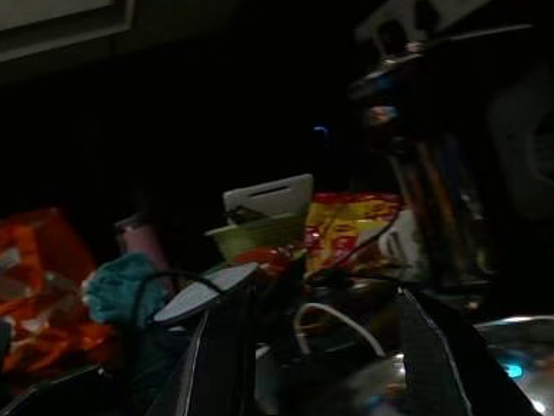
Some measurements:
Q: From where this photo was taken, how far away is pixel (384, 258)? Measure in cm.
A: 82.9 centimetres
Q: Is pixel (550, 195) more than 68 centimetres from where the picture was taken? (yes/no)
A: No
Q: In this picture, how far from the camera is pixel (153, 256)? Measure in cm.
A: 118.1 centimetres
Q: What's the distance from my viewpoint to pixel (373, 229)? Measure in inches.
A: 33.0 inches
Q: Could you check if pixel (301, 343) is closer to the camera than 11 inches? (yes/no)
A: No
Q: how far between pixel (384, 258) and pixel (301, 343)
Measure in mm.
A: 330 millimetres
